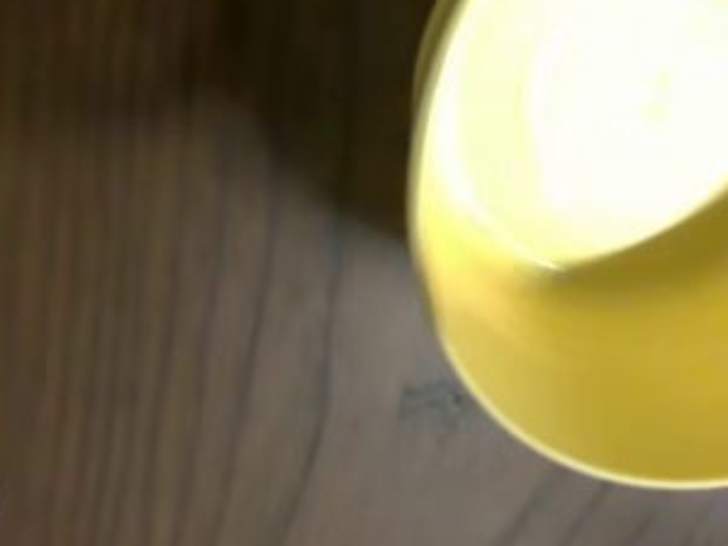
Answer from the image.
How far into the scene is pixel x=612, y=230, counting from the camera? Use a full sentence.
Pixel x=612, y=230 sits 16.7 cm from the camera.
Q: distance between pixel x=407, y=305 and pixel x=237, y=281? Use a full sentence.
The 3D distance between pixel x=407, y=305 and pixel x=237, y=281 comes to 3.7 cm.
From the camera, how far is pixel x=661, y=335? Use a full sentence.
The estimated depth of pixel x=661, y=335 from the camera is 16.3 cm.
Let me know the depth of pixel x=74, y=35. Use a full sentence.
The distance from the camera to pixel x=74, y=35 is 13.3 cm.
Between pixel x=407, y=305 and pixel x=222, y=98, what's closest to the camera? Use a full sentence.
Between pixel x=407, y=305 and pixel x=222, y=98, the one closer to the camera is pixel x=222, y=98.
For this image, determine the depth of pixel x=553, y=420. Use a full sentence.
Pixel x=553, y=420 appears at a camera distance of 14.1 cm.
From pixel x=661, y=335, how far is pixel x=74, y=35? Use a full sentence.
In the real scene, pixel x=661, y=335 and pixel x=74, y=35 are separated by 12.6 cm, point to point.
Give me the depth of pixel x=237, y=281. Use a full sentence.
The picture puts pixel x=237, y=281 at a depth of 16.0 cm.
